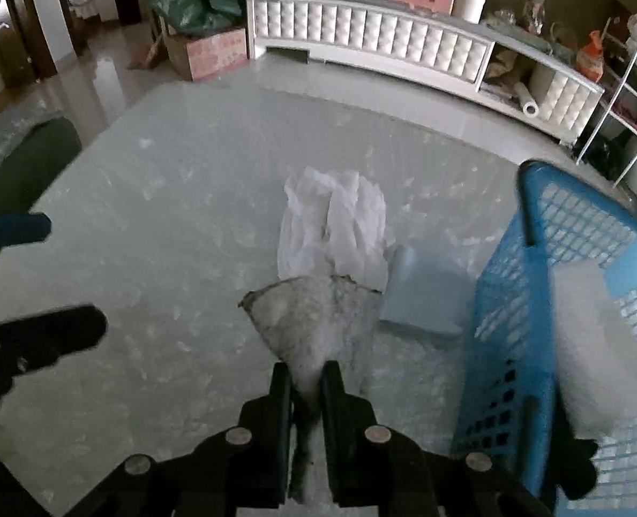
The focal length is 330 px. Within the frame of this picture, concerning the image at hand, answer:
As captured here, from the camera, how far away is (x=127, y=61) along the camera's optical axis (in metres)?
1.529

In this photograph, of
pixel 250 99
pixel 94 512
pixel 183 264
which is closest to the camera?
pixel 94 512

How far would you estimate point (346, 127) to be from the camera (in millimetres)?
379

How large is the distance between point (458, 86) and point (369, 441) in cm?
152.5

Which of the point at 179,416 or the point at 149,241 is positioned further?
the point at 149,241

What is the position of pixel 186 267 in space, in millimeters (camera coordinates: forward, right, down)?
(259, -110, 7)

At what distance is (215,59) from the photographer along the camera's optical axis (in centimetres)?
121.7

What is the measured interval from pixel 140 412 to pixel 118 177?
0.876 feet

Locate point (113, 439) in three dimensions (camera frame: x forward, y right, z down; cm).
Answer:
(17.6, -14.9, 12.8)

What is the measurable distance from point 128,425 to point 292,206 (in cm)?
22.5

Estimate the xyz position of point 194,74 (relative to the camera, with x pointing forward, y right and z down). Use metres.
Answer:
(1.202, -0.530, -0.827)

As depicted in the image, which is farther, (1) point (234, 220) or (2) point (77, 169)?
(2) point (77, 169)

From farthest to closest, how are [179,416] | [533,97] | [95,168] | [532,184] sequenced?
[533,97], [95,168], [179,416], [532,184]

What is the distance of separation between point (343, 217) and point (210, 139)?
8.09 inches

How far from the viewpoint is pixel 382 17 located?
107.1cm

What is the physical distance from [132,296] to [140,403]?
0.091 m

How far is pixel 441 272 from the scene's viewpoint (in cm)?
26.5

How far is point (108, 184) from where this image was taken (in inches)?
12.45

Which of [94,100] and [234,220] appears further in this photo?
[94,100]

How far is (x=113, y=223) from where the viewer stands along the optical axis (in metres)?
0.283

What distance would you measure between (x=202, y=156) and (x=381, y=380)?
295 millimetres

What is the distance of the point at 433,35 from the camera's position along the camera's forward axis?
42.03 inches

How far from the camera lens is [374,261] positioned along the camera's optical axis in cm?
24.6
